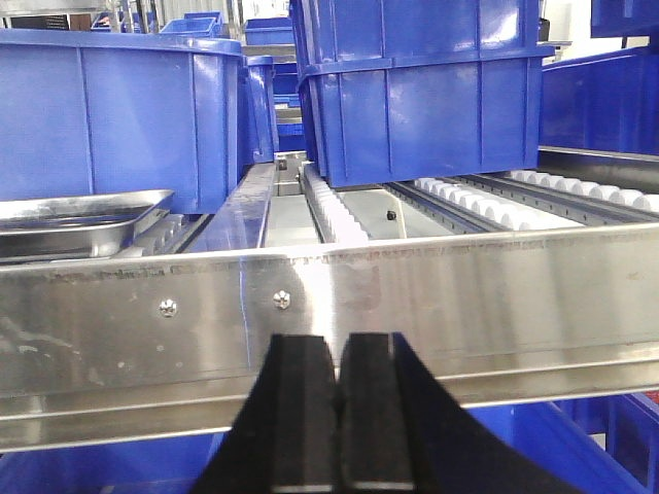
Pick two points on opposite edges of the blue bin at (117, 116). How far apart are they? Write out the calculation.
Real size ≈ 14.7 cm
Opposite edges: (114, 191), (121, 36)
Size in pixels = √((121 - 114)² + (191 - 36)²) = 155 px
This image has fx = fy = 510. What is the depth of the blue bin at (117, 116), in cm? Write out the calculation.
Distance from the camera = focal length · real size / size in pixels = 510 · 14.7 / 155 = 48.4 cm
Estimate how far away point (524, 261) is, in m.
0.27
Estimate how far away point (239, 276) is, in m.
0.26
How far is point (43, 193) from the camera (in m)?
0.50
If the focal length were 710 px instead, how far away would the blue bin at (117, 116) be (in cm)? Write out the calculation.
Distance from the camera = focal length · real size / size in pixels = 710 · 14.7 / 155 = 67.3 cm
